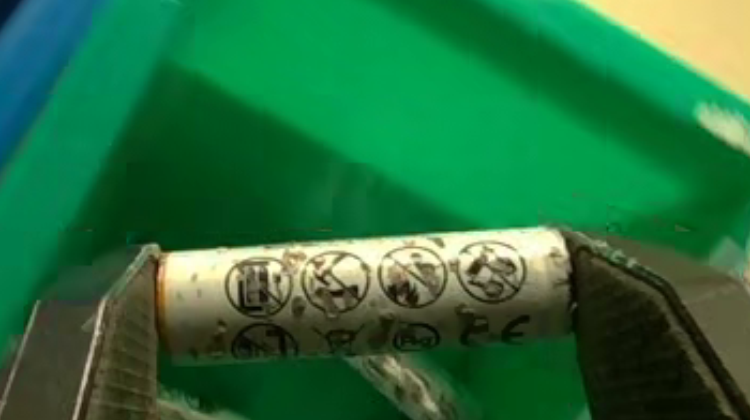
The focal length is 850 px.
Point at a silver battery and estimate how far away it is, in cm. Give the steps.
Location: (395, 294)
Edge pixels: (360, 240), (368, 354)
Span in the image = sqrt((368 - 360)^2 + (354 - 240)^2) = 114 px
Actual span ≈ 1.4 cm
Depth = focal length * actual span / span in the image = 850 * 1.4 / 114 = 10.4 cm
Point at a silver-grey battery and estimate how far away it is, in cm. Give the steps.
Location: (418, 388)
Edge pixels: (401, 410), (439, 369)
Span in the image = sqrt((439 - 401)^2 + (410 - 369)^2) = 56 px
Actual span ≈ 1.2 cm
Depth = focal length * actual span / span in the image = 850 * 1.2 / 56 = 18.2 cm
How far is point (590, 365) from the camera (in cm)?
9.2
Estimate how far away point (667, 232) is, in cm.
15.5
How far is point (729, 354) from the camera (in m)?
0.07
